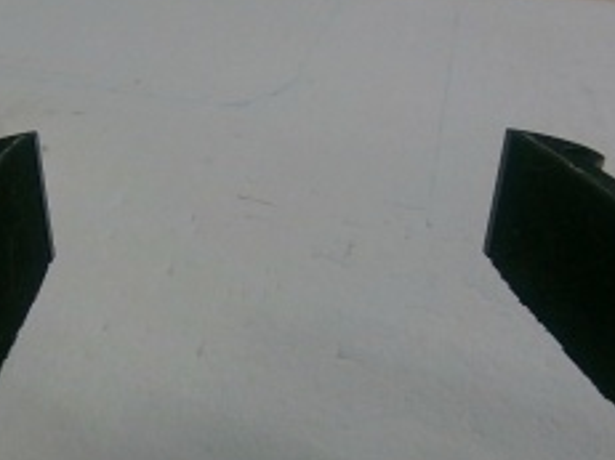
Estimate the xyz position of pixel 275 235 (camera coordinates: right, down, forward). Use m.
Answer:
(-0.011, 0.002, 0.195)

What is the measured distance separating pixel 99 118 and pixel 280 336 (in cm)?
14.8

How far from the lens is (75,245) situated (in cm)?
18.6

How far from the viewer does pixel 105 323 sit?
162 mm

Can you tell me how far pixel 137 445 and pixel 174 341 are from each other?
3.1 centimetres

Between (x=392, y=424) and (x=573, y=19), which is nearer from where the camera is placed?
(x=392, y=424)

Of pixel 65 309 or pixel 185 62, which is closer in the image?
pixel 65 309

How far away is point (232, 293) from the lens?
0.571 feet

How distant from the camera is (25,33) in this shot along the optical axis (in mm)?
329

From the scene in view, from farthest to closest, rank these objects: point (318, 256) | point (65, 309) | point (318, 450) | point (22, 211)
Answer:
point (318, 256), point (65, 309), point (318, 450), point (22, 211)

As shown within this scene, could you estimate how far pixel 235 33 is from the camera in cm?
33.2

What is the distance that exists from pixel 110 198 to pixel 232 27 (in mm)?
175

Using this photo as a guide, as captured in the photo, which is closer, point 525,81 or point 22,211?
point 22,211

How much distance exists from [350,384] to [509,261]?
0.059 metres

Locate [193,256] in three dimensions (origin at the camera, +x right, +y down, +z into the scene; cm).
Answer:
(-3.8, 0.9, 18.6)

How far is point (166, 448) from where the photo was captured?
0.445 feet

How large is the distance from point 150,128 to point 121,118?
0.059 feet

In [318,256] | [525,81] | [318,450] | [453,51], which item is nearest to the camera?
[318,450]

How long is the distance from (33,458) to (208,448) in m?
0.041

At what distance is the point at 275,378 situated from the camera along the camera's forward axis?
152mm

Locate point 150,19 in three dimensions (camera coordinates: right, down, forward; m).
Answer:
(-0.099, -0.133, 0.349)

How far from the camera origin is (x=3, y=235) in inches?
3.26

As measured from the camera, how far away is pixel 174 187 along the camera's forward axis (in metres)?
0.214
